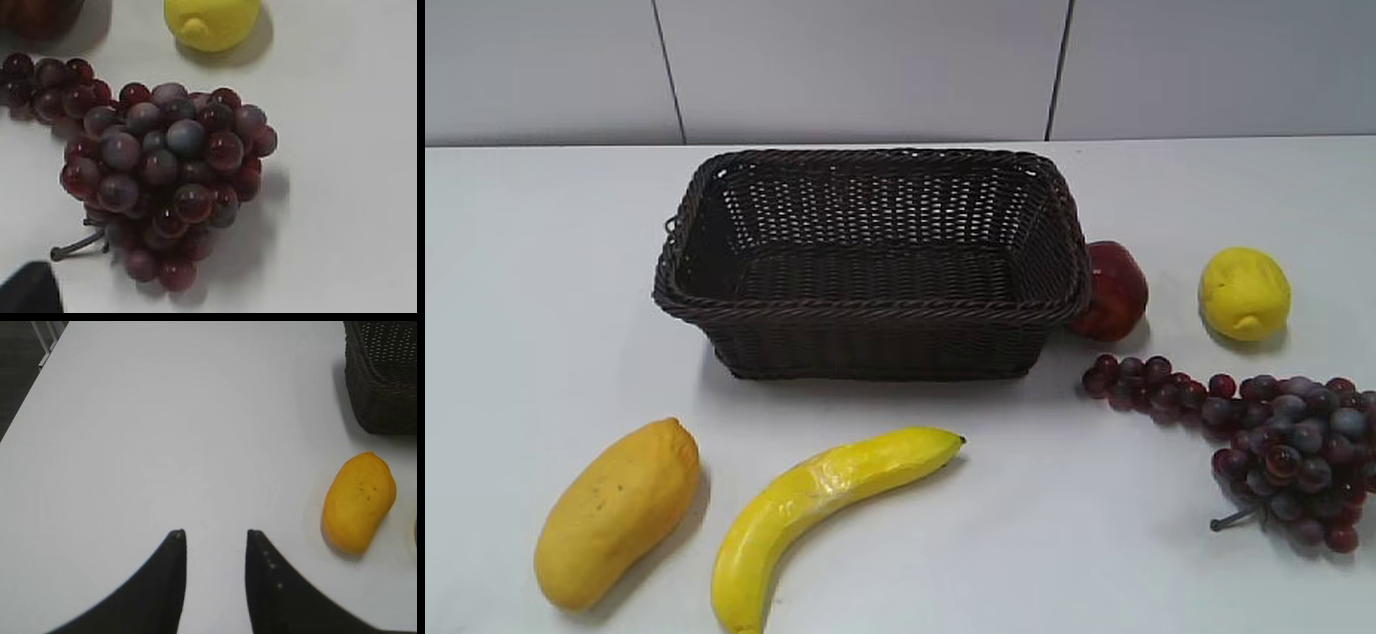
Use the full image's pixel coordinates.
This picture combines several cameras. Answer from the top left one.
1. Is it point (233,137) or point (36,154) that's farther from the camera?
point (36,154)
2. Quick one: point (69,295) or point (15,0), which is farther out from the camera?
point (15,0)
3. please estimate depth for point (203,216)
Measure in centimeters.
33.2 cm
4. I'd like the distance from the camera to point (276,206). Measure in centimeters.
41.2 cm
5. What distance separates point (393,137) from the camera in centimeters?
44.3 cm
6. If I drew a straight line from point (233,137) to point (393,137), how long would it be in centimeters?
14.1 cm
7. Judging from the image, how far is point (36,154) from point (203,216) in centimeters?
14.2 cm
